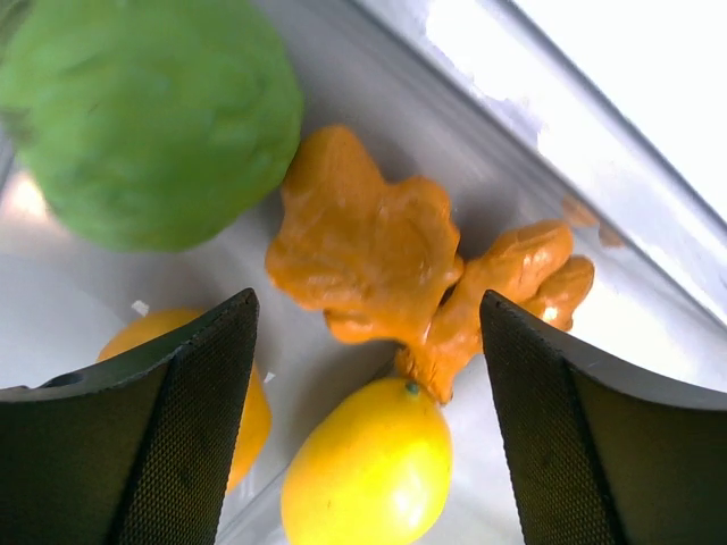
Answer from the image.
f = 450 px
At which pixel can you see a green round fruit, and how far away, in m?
(149, 114), 0.095 metres
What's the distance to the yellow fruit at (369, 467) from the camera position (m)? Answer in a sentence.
The distance between the lens and the yellow fruit at (369, 467) is 0.181 metres.
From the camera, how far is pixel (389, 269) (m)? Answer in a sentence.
Pixel (389, 269) lies at roughly 0.171 metres from the camera.
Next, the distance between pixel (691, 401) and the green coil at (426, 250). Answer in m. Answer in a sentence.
There isn't a green coil in this view.
